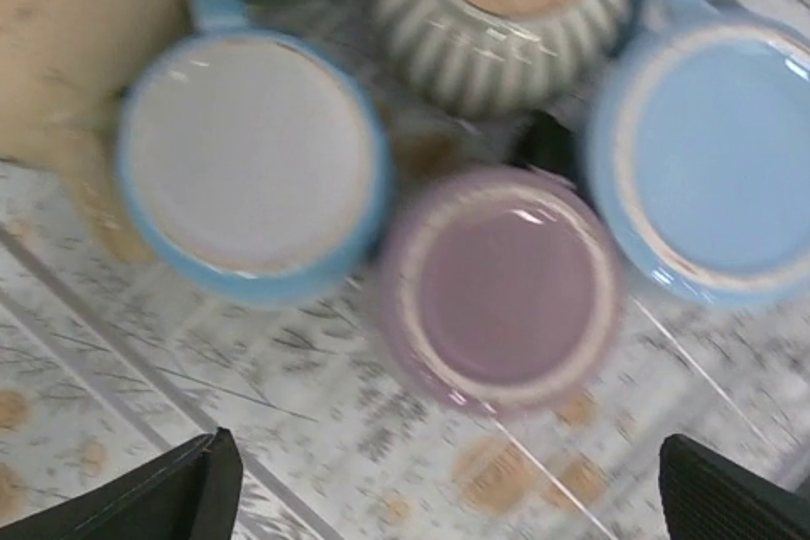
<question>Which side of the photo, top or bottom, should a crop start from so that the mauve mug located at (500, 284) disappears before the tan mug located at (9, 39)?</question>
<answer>Bottom.</answer>
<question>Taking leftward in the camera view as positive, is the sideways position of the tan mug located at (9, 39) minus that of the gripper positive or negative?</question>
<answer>Positive.</answer>
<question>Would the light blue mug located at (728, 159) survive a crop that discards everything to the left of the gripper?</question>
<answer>Yes.</answer>
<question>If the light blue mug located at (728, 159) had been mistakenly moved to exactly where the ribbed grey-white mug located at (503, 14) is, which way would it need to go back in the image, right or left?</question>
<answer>Right.</answer>
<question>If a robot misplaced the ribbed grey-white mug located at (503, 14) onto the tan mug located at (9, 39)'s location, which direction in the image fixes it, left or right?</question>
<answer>Right.</answer>
